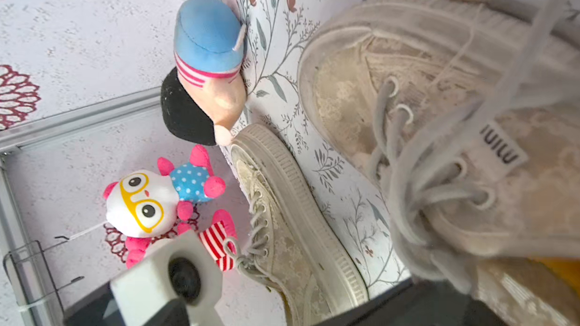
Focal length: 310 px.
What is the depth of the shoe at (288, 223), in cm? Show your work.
True size ≈ 9.5 cm
Endpoints: (242, 250), (317, 207)
Apparent size = √((317 - 242)² + (250 - 207)²) = 86 px
Distance = focal length · true size / apparent size = 310 · 9.5 / 86 = 34.2 cm
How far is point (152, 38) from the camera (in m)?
0.595
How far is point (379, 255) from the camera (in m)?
0.302
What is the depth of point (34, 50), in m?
0.487
